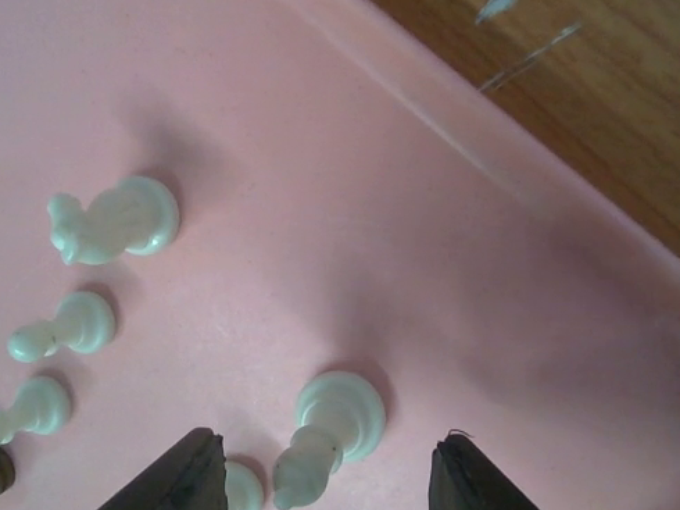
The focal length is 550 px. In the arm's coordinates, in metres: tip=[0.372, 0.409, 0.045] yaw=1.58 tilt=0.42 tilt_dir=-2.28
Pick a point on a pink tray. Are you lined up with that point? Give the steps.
Pink tray: pixel (379, 228)
Where the gripper would land: (332, 461)
Offset right in the image ≈ 0.001 m
Offset up in the image ≈ 0.039 m
Image right, in the arm's axes = (cos(yaw), sin(yaw)) = (cos(1.58), sin(1.58)) = (-0.009, 1.000)
Image up, in the arm's axes = (-sin(yaw), cos(yaw)) = (-1.000, -0.009)
Move = offset right · image right + offset up · image up = 0.001 · (-0.009, 1.000) + 0.039 · (-1.000, -0.009) = (-0.039, 0.001) m
New position = tip + move = (0.372, 0.409) + (-0.039, 0.001) = (0.333, 0.410) m
Distance to move = √((-0.039)² + 0.001²) = 0.039 m
Lined up (within 0.02 m)? 0.039 ≥ 0.02, so no
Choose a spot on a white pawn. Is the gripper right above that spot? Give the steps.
White pawn: pixel (340, 409)
Where the gripper would land: (332, 461)
Offset right in the image ≈ -0.004 m
Offset up in the image ≈ 0.002 m
Image right, in the arm's axes = (cos(yaw), sin(yaw)) = (cos(1.58), sin(1.58)) = (-0.009, 1.000)
Image up, in the arm's axes = (-sin(yaw), cos(yaw)) = (-1.000, -0.009)
Move = offset right · image right + offset up · image up = -0.004 · (-0.009, 1.000) + 0.002 · (-1.000, -0.009) = (-0.002, -0.004) m
New position = tip + move = (0.372, 0.409) + (-0.002, -0.004) = (0.370, 0.405) m
Distance to move = √((-0.002)² + (-0.004)²) = 0.004 m
Lined up (within 0.02 m)? 0.004 < 0.02, so yes
